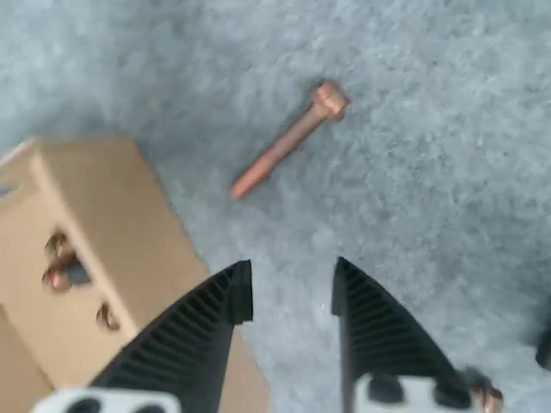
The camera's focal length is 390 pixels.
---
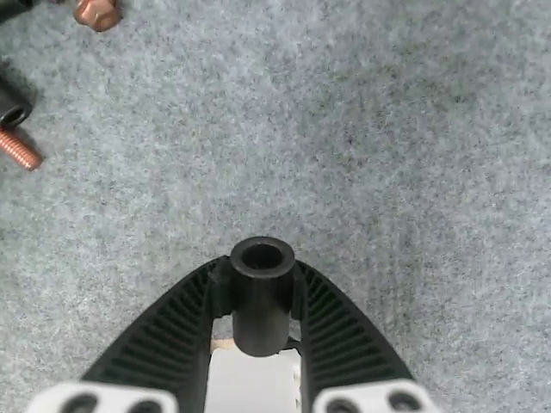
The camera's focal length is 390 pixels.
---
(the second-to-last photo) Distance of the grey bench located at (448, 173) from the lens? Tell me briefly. 17.9 cm, roughly.
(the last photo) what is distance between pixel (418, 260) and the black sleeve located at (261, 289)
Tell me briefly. Somewhere around 12.9 cm.
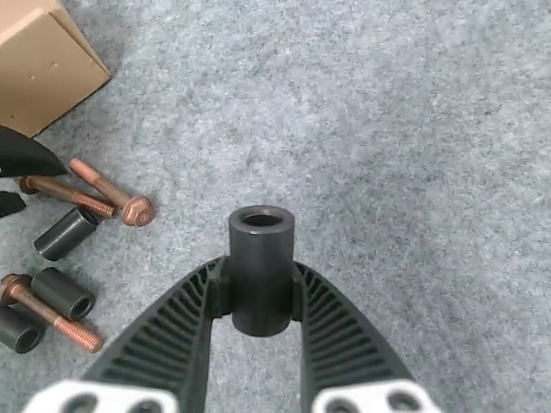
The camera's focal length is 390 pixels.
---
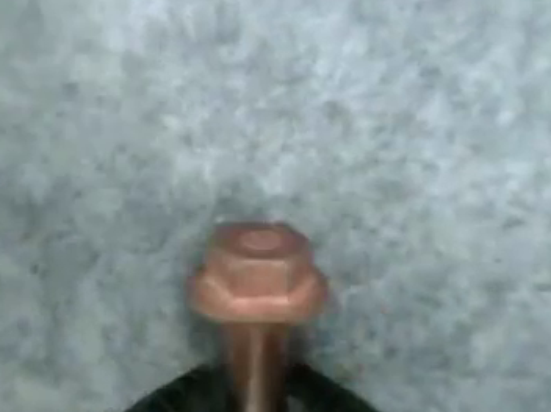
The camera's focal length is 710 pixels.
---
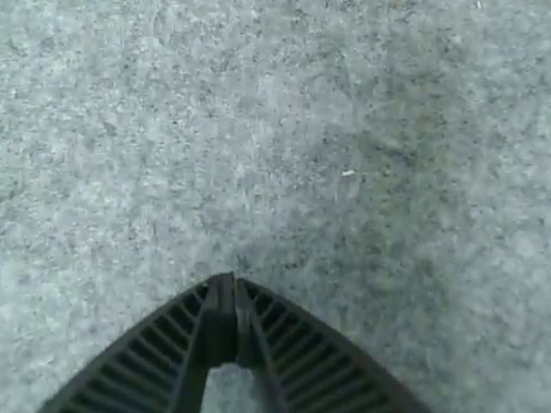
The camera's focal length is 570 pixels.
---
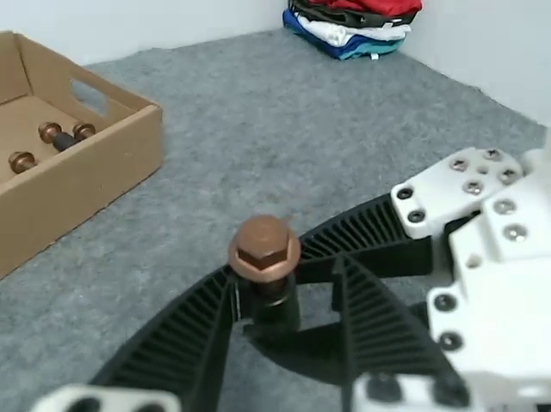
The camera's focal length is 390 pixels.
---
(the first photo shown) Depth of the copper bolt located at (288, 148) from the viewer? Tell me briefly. Close to 18.9 cm.
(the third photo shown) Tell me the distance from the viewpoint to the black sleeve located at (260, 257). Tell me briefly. Roughly 10.4 cm from the viewpoint.
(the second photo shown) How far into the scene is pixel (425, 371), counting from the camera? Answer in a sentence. The depth is 23.2 cm.
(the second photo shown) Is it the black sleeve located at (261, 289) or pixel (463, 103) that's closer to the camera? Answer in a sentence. The black sleeve located at (261, 289) is nearer the lens.
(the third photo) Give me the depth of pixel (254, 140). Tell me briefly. Somewhere near 25.6 cm.
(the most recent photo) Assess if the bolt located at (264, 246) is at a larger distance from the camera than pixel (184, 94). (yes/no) No.
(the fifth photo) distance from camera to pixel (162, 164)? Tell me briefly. 16.6 cm from the camera.
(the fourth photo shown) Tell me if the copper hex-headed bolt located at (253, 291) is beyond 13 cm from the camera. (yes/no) No.
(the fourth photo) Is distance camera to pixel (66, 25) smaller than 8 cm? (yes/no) No.
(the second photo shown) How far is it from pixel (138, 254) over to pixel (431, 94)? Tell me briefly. Approximately 17.5 cm.
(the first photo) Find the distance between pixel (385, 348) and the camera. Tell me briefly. About 9.2 cm.
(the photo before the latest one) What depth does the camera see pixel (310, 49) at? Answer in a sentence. It's 17.7 cm away.
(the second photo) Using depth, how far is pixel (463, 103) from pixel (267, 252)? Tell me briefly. Straight line: 13.7 cm.
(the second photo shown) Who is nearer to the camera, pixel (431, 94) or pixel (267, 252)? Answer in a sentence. The nearer one is pixel (267, 252).
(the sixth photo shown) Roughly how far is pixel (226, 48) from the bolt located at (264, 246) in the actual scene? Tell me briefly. ~54.4 cm
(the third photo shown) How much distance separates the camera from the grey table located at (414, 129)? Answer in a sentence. It's roughly 24.1 cm from the lens.
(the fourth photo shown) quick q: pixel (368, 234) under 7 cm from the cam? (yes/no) No.
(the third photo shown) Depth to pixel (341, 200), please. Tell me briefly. About 23.4 cm.
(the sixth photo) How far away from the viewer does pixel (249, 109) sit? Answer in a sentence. I'd estimate 47.3 cm.
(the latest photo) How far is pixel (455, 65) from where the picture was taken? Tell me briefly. Close to 66.7 cm.
